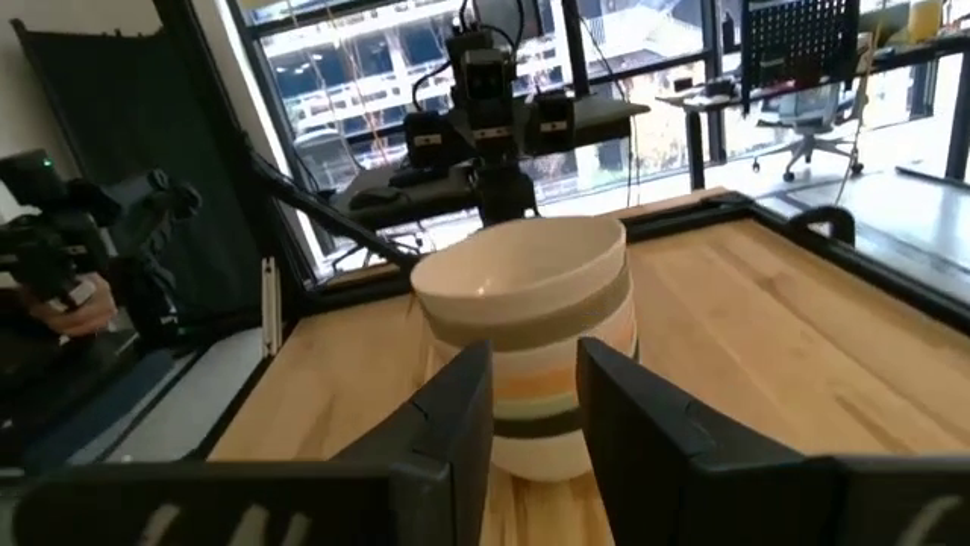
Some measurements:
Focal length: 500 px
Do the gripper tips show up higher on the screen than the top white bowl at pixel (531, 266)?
nope
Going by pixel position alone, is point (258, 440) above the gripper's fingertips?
nope
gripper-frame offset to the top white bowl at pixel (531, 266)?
right by 0.7 in; down by 3.2 in; forward by 11.3 in
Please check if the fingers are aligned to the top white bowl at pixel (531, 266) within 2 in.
nope
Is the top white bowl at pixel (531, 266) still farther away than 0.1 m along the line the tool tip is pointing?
yep
